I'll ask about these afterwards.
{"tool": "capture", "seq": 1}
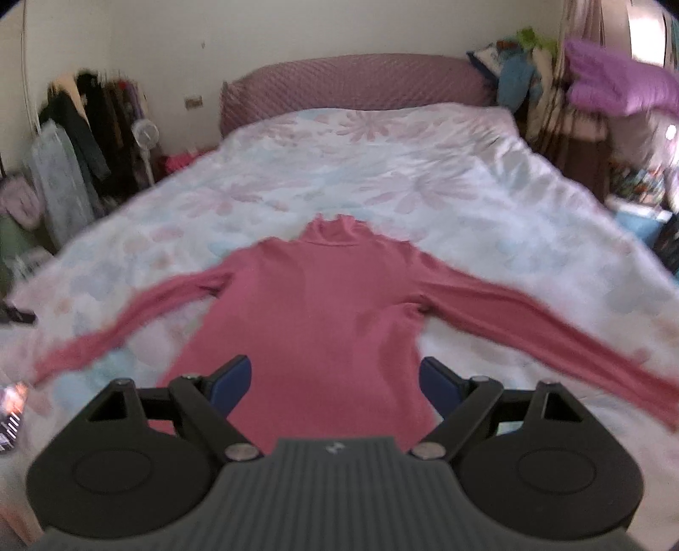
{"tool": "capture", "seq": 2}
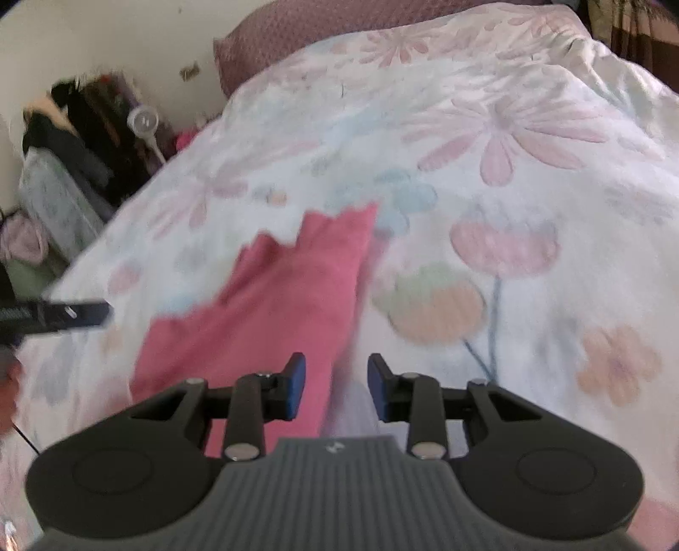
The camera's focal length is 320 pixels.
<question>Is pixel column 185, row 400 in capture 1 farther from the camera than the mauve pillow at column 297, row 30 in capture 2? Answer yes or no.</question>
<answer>no</answer>
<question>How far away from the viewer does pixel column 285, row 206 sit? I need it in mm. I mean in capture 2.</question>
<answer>442 mm</answer>
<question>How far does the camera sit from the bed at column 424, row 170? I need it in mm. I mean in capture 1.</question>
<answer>1008 mm</answer>
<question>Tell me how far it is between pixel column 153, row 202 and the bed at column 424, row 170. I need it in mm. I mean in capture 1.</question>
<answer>1015 mm</answer>
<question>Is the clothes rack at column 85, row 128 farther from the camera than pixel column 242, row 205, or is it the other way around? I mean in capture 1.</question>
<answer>the clothes rack at column 85, row 128</answer>
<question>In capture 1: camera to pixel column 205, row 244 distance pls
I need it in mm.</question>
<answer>712 mm</answer>
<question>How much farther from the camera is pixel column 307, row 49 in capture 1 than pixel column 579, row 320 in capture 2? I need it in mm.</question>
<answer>1596 mm</answer>
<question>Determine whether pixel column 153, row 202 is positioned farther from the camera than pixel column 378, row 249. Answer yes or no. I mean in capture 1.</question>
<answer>yes</answer>
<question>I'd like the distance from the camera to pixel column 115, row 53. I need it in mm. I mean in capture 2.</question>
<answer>1541 mm</answer>
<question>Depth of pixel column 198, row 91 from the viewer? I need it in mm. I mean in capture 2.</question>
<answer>1852 mm</answer>
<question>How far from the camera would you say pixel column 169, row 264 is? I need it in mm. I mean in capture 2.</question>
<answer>461 mm</answer>
